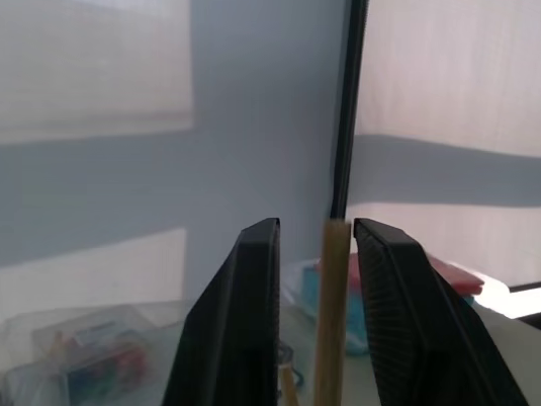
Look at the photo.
Looking at this photo, is the chopstick at (329,341) farther from the camera than the point at (487,118)? Return a boolean.
Answer: False
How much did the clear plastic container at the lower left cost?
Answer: The photo doesn't show what the container cost, so I can't tell.
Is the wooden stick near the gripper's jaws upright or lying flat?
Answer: It looks upright.
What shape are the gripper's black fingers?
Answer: Angular and tapered, narrower at the tips
